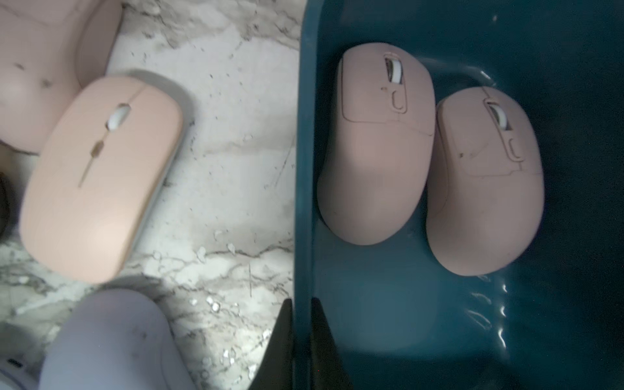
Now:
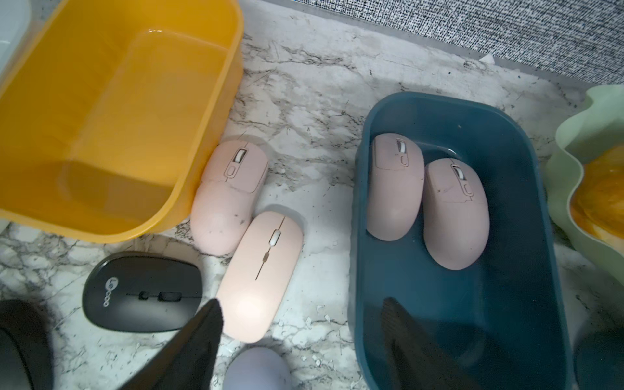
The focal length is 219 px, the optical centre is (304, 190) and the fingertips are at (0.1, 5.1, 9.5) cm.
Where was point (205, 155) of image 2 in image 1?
out of view
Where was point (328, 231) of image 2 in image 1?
[237, 118]
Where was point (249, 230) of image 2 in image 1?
[75, 104]
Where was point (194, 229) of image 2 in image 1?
out of view
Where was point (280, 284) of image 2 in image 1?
[131, 196]
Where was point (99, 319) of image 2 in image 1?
out of view
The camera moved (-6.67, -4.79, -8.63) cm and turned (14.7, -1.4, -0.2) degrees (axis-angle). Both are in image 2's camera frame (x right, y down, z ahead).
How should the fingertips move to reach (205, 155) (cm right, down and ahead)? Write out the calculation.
Same point in image 1: out of view, so can't triangulate
Depth ≈ 21.3 cm
Right of the camera ≈ -9.6 cm
Down from the camera ≈ -3.2 cm
Offset = (right, down, depth) - fingertips = (-9.6, -3.2, 21.3) - (0.1, 5.1, 9.5) = (-9.7, -8.3, 11.8) cm
Between the fingers? no
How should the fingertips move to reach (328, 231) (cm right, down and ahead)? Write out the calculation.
Same point in image 1: (237, 118)
Lens distortion: small
Without the rotation = (237, 118) rotated by (-14.7, 1.4, 0.2) degrees = (246, 177)
Disparity in x = 246 - 328 = -82 px
Pixels from centre = 246 - 304 = -58 px
Depth = (focal length * move right - pixels from centre * move ahead) / disparity = (219 * (-6.67) - (-58) * (-8.63)) / (-82) = (-1460.73 - 500.54) / (-82) = -1961.27 / (-82) = 23.9 cm
Right of the camera ≈ 2.6 cm
Down from the camera ≈ 4.2 cm
Offset = (right, down, depth) - fingertips = (2.6, 4.2, 23.9) - (0.1, 5.1, 9.5) = (2.5, -0.9, 14.4) cm
Between the fingers? no
